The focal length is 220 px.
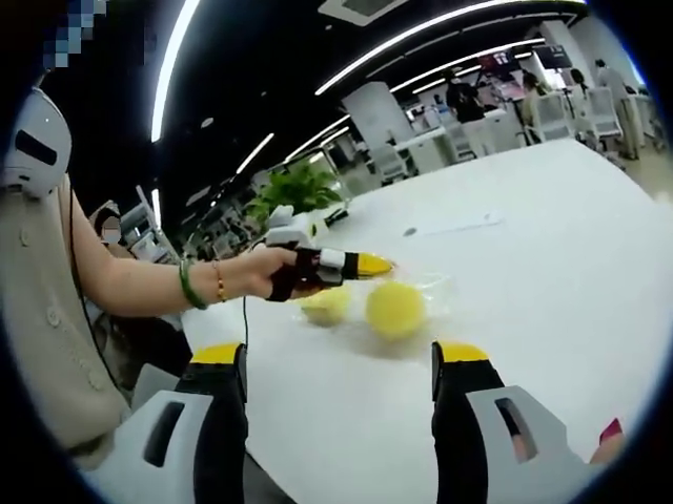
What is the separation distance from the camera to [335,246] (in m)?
0.781

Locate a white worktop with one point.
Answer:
(548, 243)

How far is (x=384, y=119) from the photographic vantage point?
16.162 feet

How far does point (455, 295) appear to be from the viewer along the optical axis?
308 millimetres

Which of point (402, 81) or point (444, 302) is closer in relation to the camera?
point (444, 302)

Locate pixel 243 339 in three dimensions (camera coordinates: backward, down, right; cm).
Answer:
(-52.6, 24.6, -25.6)

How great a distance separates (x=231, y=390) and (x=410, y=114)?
6.620 meters

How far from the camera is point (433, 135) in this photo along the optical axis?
266.0cm

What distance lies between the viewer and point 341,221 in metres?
1.041

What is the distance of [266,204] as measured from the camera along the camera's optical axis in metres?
0.825

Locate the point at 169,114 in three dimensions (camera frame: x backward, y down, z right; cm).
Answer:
(-197.3, -184.4, -232.0)

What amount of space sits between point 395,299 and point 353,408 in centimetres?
15.9

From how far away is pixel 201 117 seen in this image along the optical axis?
8.478 feet

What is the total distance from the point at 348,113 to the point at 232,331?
589.1cm

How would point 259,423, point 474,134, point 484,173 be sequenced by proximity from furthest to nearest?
point 474,134, point 484,173, point 259,423

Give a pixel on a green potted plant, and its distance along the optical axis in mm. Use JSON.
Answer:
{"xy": [298, 191], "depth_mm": 810}

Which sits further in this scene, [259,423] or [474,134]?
[474,134]

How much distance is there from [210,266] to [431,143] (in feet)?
10.424

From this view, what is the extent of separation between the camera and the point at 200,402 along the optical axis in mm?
53
